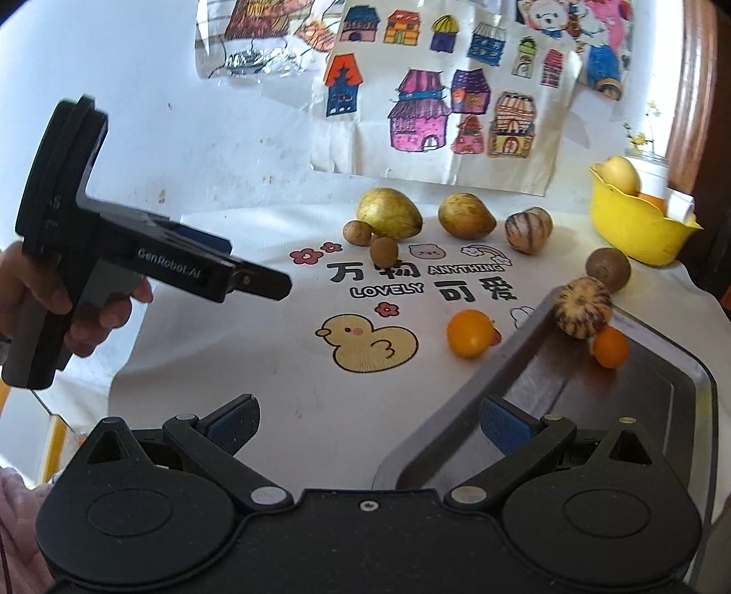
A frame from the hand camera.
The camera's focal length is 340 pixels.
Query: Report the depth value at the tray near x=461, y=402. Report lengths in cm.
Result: 18 centimetres.
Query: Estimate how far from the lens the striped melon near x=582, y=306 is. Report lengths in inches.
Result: 9 inches.
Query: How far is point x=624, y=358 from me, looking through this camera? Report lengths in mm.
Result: 213 millimetres.
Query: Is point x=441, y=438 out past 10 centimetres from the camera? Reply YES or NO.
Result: YES.
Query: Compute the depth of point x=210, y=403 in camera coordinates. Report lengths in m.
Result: 0.19 metres.
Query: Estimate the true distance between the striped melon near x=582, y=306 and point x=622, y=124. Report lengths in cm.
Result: 44 centimetres.
